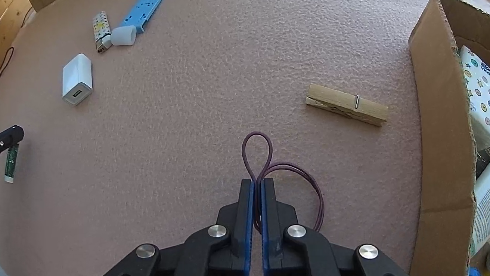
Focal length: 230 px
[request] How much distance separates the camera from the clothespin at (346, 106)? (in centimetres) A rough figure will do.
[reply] 15 cm
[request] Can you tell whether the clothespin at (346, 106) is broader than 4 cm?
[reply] no
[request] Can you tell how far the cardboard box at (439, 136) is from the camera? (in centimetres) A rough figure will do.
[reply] 11 cm
